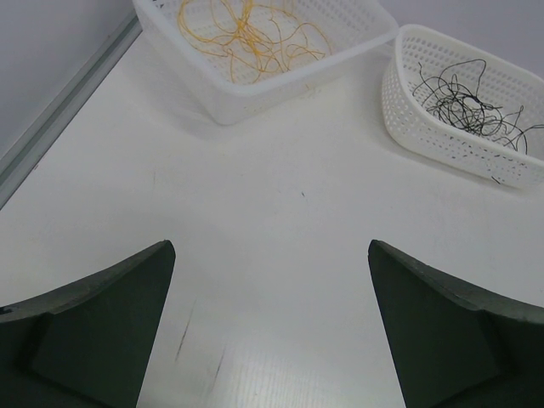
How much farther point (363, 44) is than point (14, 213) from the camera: 13.2 cm.
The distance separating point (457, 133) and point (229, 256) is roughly 35.5 cm.
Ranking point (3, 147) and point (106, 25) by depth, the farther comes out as point (106, 25).
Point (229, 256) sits 36.9 cm from the camera.
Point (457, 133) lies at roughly 46.0 cm from the camera.
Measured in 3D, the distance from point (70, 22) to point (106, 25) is 6.4 cm.
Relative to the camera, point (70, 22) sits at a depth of 41.6 cm.
